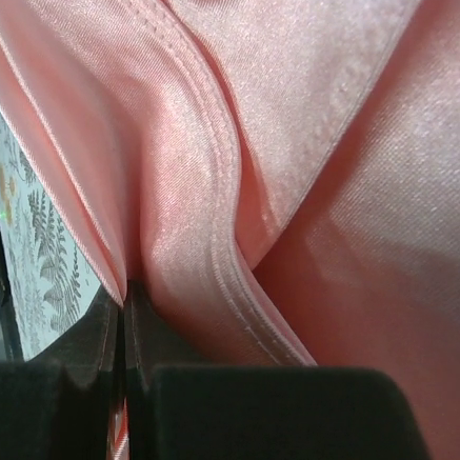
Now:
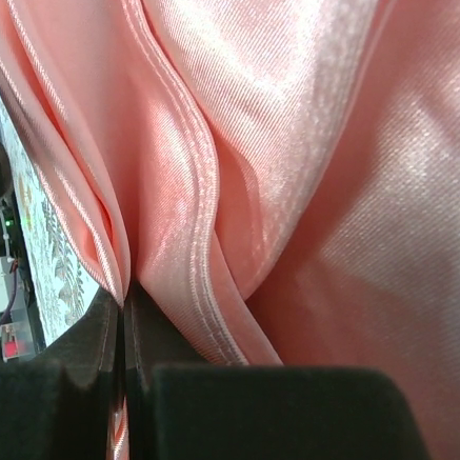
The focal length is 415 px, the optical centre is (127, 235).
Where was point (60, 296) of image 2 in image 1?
[46, 298]
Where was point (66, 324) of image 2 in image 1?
[53, 328]
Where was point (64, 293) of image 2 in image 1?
[52, 295]
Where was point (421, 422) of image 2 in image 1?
on the gripper
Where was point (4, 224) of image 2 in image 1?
out of view
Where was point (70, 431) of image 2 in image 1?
on the gripper
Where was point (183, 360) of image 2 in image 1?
on the gripper
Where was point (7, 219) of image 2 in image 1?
out of view
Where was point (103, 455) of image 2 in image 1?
on the gripper
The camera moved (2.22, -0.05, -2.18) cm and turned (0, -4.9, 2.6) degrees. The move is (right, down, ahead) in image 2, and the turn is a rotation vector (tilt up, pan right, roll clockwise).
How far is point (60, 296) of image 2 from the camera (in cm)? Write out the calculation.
Same point in image 1: (46, 298)
Lens distortion: small
Without the rotation = (46, 298) rotated by (0, 4.9, -2.6) degrees = (85, 300)
Disparity in x = 85 − 60 = 25 px
Pixels from centre = 85 − 127 = -42 px
Depth = (focal length × move right − pixels from centre × move ahead) / disparity = (415 × 2.22 − (-42) × (-2.18)) / 25 = (921.3 − 91.56) / 25 = 829.74 / 25 = 33.2 cm
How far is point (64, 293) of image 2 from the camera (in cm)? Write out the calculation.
Same point in image 1: (52, 295)
Lens distortion: small
Without the rotation = (52, 295) rotated by (0, 4.9, -2.6) degrees = (91, 297)
Disparity in x = 91 − 64 = 27 px
Pixels from centre = 91 − 127 = -36 px
Depth = (focal length × move right − pixels from centre × move ahead) / disparity = (415 × 2.22 − (-36) × (-2.18)) / 27 = (921.3 − 78.48) / 27 = 842.82 / 27 = 31.2 cm
